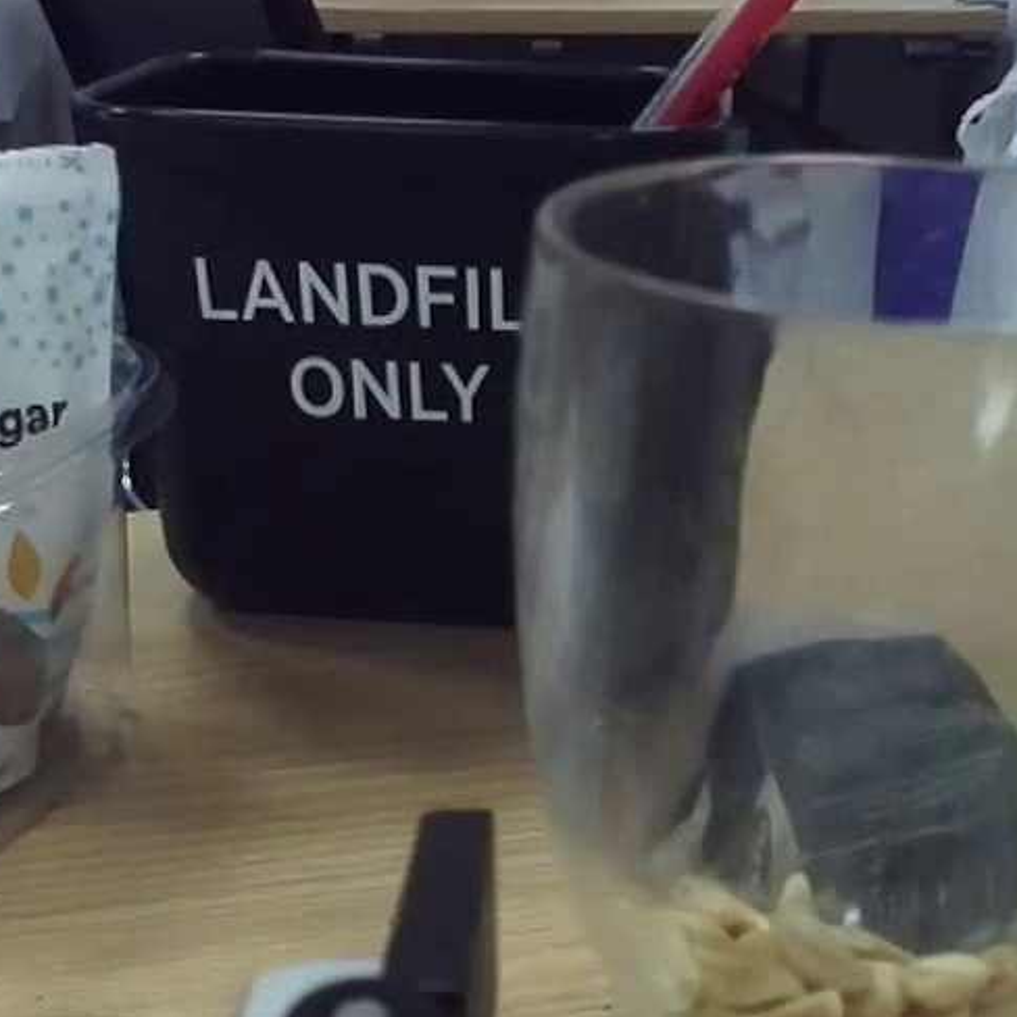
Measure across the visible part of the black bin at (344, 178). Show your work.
Physical span ≈ 19.2 cm
Edge pixels: (376, 618), (403, 60)
Span in pixels = √((403 − 376)² + (618 − 60)²) = 559 px
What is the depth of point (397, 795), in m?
0.433
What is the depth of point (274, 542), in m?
0.491
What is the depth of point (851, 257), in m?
0.183
